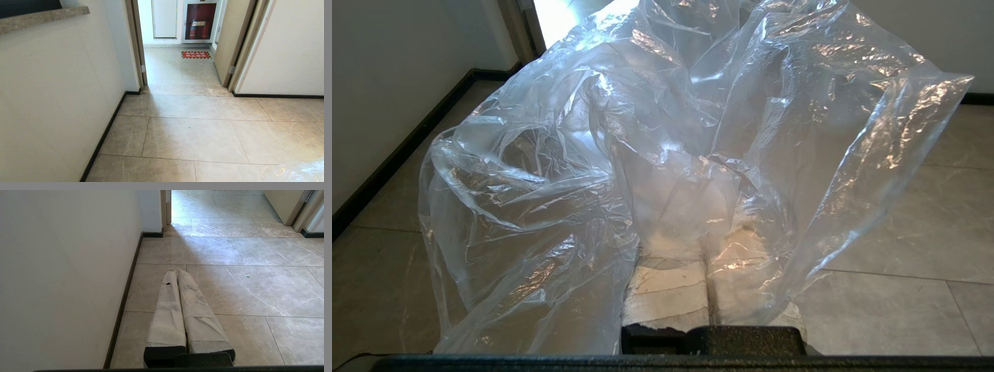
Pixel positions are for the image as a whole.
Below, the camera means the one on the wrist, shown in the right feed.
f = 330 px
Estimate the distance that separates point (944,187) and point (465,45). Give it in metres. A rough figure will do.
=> 1.73 m or so.
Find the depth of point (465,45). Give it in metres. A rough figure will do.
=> Roughly 1.31 m.
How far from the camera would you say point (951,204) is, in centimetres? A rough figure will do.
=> 93 cm.
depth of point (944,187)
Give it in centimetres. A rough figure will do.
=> The camera is 97 cm from point (944,187).
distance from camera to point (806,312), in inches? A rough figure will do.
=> About 29 in from the camera.
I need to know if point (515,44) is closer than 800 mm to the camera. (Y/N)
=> N.
